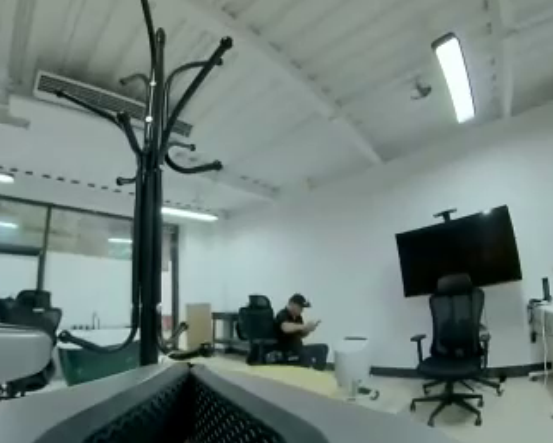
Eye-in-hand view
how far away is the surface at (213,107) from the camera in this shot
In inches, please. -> Approx. 114.6 inches.
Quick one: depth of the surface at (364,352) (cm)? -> Approx. 362.6 centimetres.
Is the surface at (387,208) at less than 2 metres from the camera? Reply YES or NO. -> NO.
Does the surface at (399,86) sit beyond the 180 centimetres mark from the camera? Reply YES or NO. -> YES.
